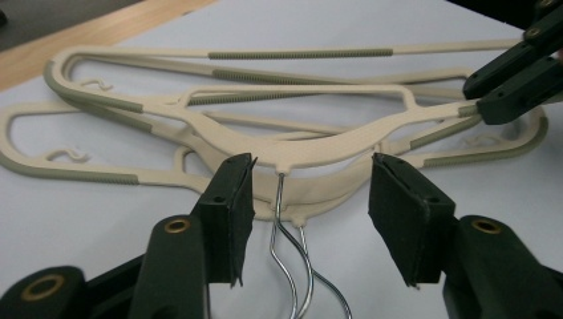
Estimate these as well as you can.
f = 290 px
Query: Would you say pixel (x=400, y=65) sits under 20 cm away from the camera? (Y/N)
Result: N
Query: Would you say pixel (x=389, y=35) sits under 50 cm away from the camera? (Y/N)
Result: Y
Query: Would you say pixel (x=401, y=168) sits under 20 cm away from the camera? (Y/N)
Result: Y
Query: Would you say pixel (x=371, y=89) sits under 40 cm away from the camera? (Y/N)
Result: Y
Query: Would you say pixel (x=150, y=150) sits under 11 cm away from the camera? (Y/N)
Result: N
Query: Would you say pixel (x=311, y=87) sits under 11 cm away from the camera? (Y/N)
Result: N
